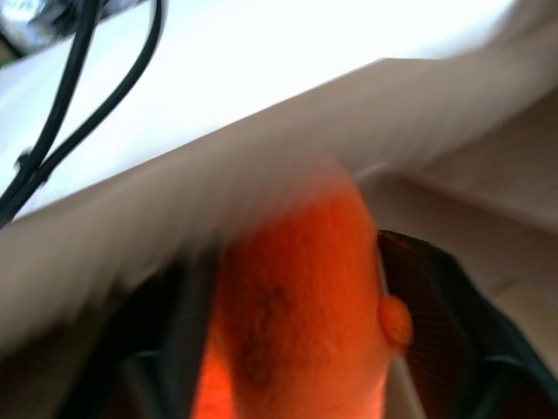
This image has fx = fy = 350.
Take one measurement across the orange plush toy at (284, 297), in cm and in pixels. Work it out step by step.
Real size: about 4.3 cm
Edges: (214, 297), (395, 297)
Apparent size = 395 - 214 = 181 px
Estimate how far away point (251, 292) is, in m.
0.08
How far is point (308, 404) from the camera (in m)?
0.07
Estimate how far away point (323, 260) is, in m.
0.08
